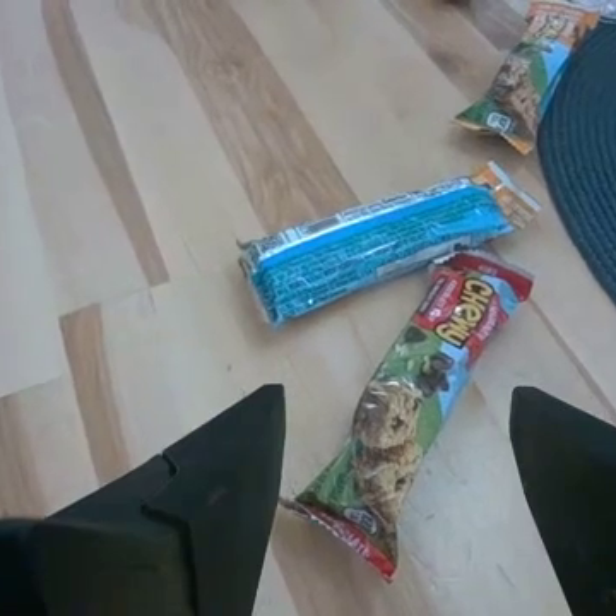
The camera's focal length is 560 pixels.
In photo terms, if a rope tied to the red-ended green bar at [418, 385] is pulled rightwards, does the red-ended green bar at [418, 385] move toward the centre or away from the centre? away from the centre
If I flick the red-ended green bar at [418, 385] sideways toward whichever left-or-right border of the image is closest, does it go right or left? right
